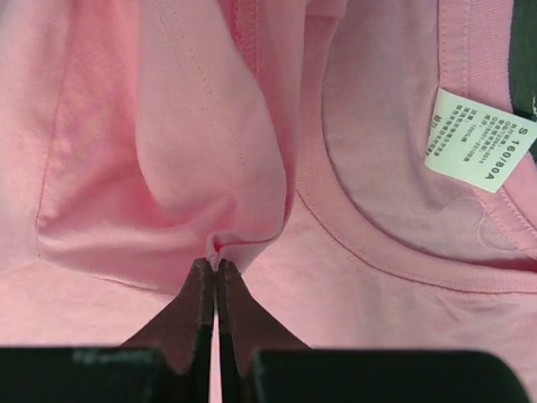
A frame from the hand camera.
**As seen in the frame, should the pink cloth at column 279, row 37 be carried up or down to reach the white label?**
Down.

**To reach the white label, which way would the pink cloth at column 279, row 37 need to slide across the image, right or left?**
Right.

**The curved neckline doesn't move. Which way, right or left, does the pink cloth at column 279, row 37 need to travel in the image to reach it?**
Right.

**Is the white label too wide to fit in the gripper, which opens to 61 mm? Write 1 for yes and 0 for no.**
0

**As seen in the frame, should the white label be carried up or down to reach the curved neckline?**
Up.

